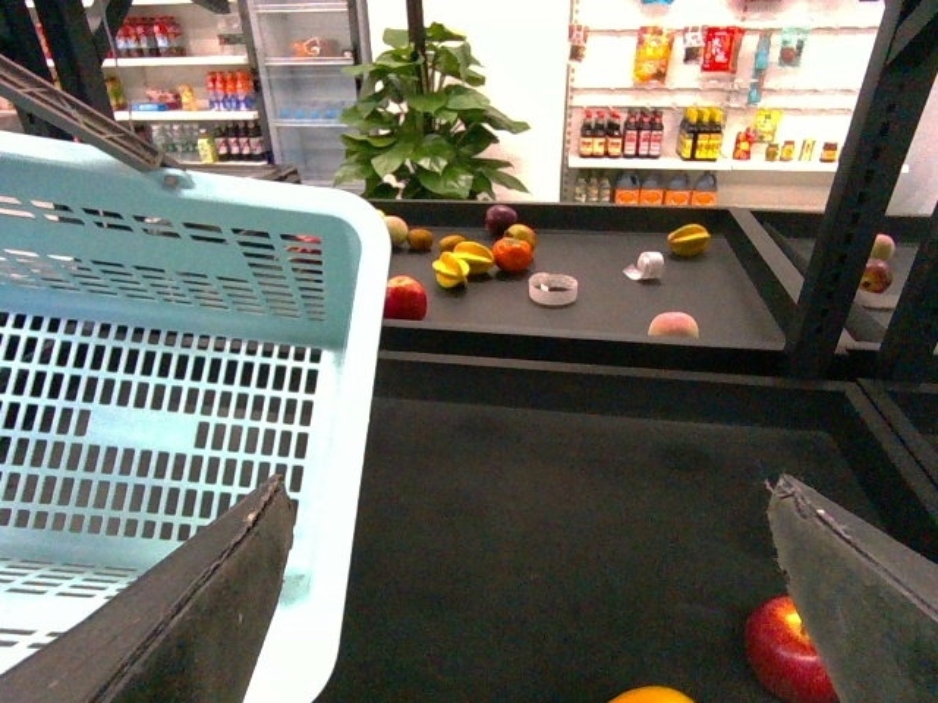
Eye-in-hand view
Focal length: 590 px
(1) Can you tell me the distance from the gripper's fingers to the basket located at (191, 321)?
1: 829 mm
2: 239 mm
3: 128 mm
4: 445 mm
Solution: 4
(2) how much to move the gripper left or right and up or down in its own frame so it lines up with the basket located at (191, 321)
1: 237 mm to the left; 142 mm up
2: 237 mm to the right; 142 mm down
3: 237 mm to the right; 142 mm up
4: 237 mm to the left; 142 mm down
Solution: 4
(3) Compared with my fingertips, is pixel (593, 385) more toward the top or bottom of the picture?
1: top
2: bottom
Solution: 1
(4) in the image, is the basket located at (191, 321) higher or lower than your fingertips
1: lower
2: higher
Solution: 2
